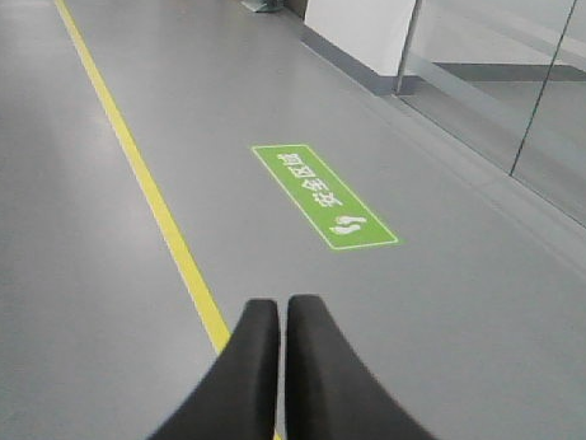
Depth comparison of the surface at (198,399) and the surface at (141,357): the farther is the surface at (141,357).
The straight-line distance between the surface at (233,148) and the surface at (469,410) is 1.38 m.
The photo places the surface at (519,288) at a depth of 1.98 m.
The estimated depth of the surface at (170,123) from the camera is 2.57 m.
